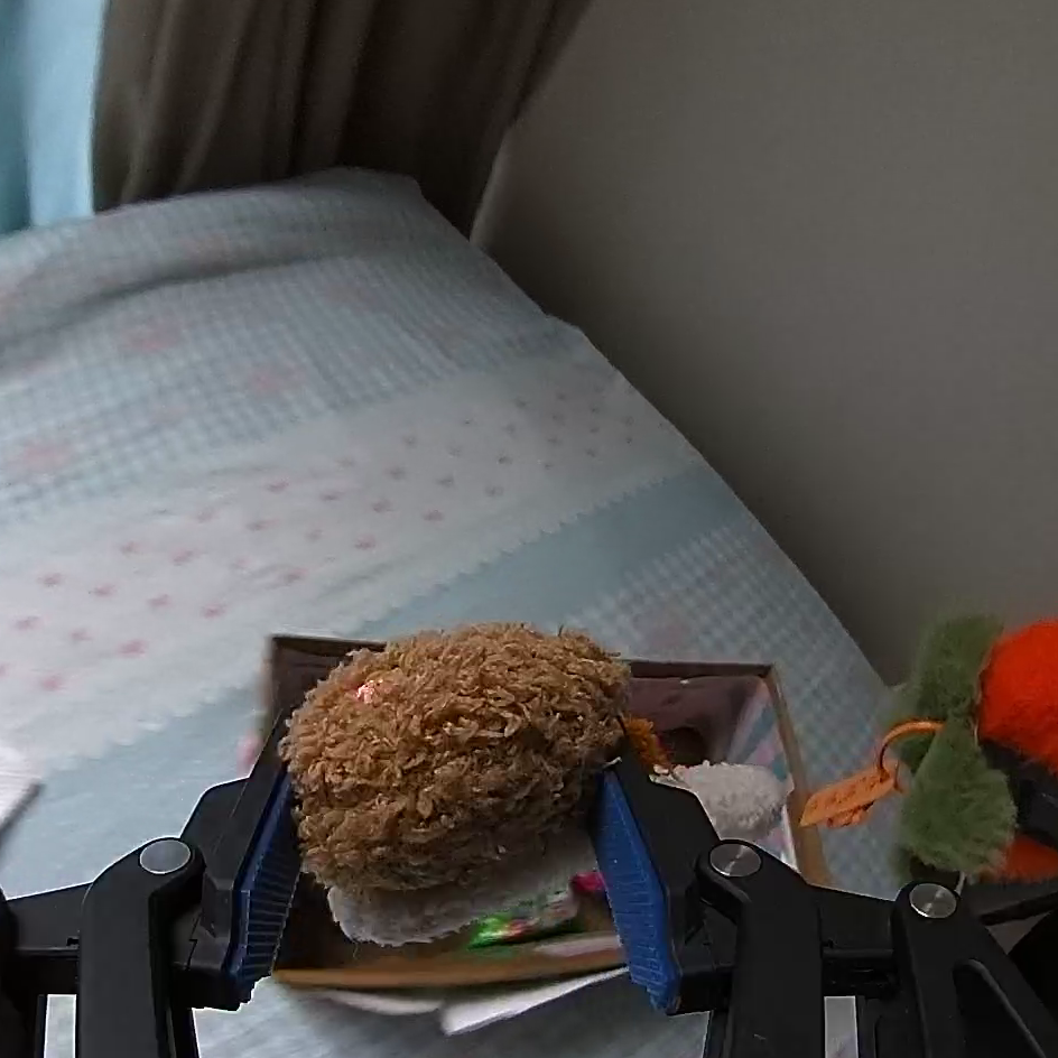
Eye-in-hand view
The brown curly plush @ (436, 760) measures 3.3 cm across.
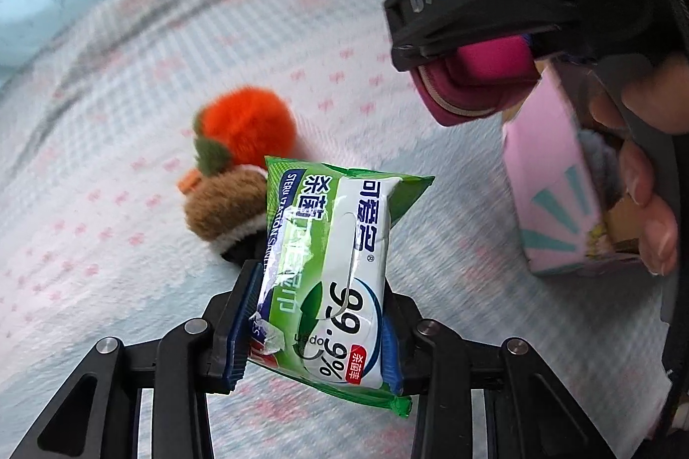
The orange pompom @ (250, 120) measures 5.6 cm across.
